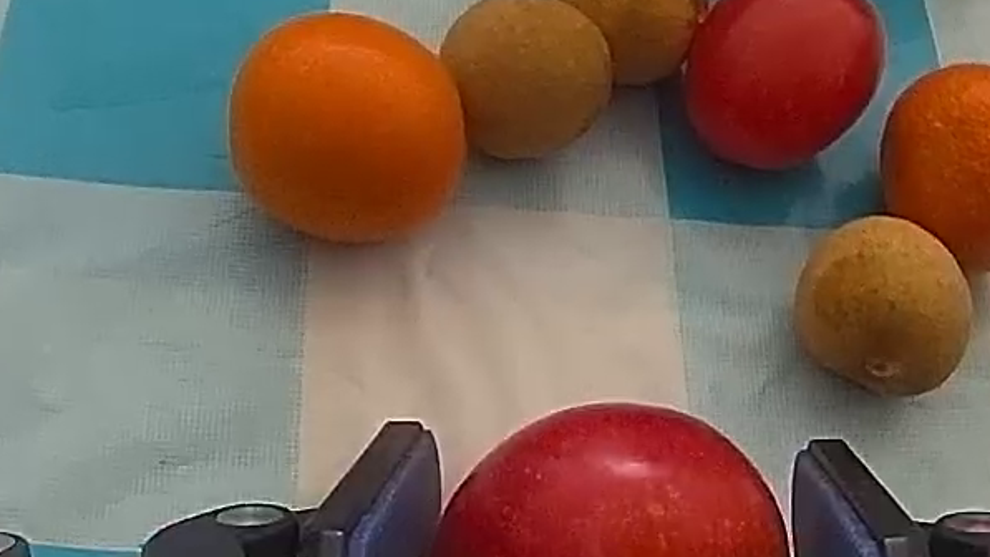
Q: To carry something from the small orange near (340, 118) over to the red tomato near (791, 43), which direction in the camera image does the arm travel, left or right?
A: Right
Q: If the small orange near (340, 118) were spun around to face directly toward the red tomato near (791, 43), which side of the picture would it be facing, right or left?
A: Right
